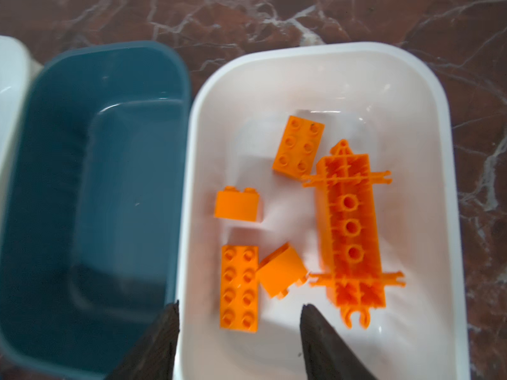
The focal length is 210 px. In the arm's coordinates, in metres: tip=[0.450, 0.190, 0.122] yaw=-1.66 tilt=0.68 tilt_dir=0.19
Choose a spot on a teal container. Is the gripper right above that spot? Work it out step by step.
Teal container: pixel (83, 287)
Going straight down, the gripper lands at: (256, 276)
Gap right in the image: about -0.187 m
Gap up in the image: about -0.019 m
Image right, in the arm's axes = (cos(yaw), sin(yaw)) = (cos(-1.66), sin(-1.66)) = (-0.089, -0.996)
Image up, in the arm's axes = (-sin(yaw), cos(yaw)) = (0.996, -0.089)
Move = gap right * image right + gap up * image up = -0.187 * (-0.089, -0.996) + (-0.019) * (0.996, -0.089) = (-0.002, 0.188) m
New position = tip + move = (0.450, 0.190) + (-0.002, 0.188) = (0.448, 0.378) m
Length of the move = sqrt((-0.002)^2 + 0.188^2) = 0.188 m
Lined up (within 0.02 m)? 0.188 >= 0.02, so no
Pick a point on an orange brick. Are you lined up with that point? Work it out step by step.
Orange brick: pixel (294, 161)
Going straight down, the gripper lands at: (256, 276)
Gap right in the image: about 0.034 m
Gap up in the image: about 0.088 m
Image right, in the arm's axes = (cos(yaw), sin(yaw)) = (cos(-1.66), sin(-1.66)) = (-0.089, -0.996)
Image up, in the arm's axes = (-sin(yaw), cos(yaw)) = (0.996, -0.089)
Move = gap right * image right + gap up * image up = 0.034 * (-0.089, -0.996) + 0.088 * (0.996, -0.089) = (0.085, -0.042) m
New position = tip + move = (0.450, 0.190) + (0.085, -0.042) = (0.535, 0.148) m
Length of the move = sqrt(0.085^2 + (-0.042)^2) = 0.095 m
Lined up (within 0.02 m)? 0.095 >= 0.02, so no
